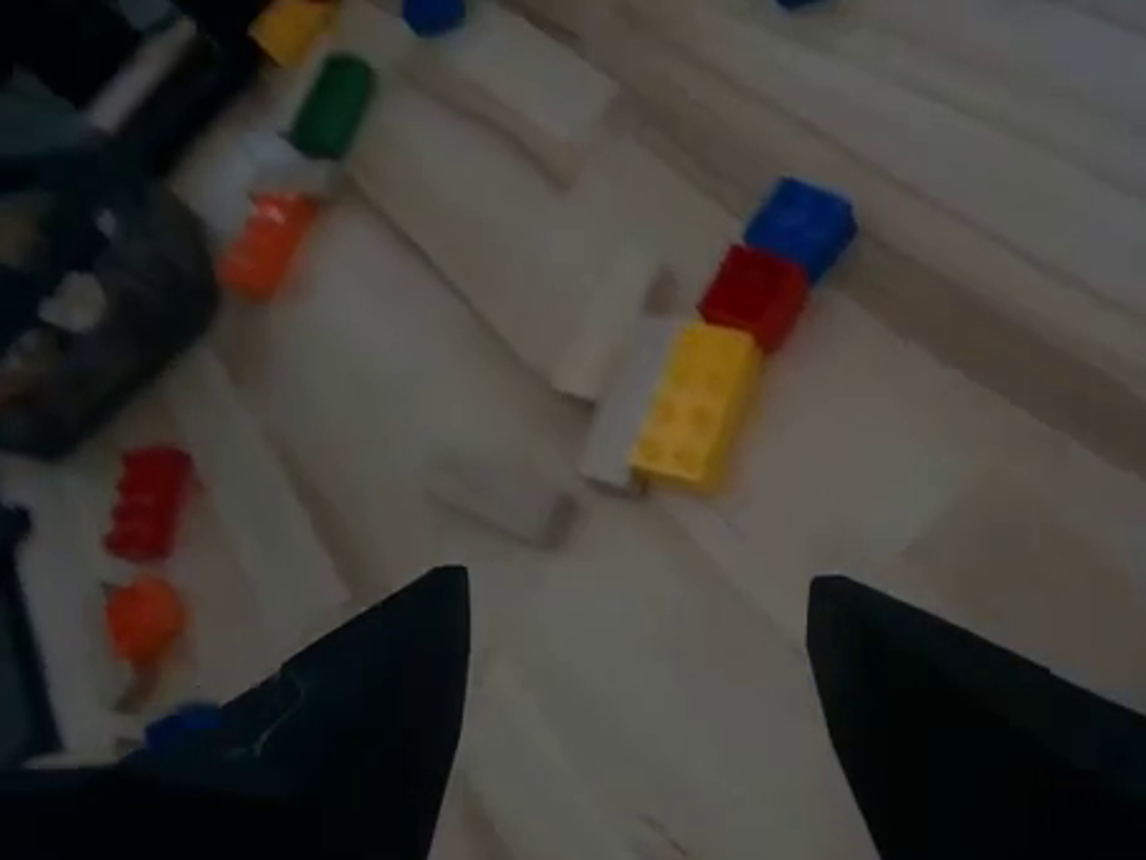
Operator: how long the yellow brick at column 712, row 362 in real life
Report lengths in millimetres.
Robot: 66 millimetres
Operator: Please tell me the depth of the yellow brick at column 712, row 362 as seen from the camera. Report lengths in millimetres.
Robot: 325 millimetres
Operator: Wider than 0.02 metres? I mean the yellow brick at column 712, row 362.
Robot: yes
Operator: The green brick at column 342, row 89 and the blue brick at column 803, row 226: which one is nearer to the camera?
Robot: the blue brick
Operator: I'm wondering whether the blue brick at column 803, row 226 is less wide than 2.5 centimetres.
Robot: no
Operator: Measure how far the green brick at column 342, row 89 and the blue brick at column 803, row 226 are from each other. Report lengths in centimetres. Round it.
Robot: 33 centimetres
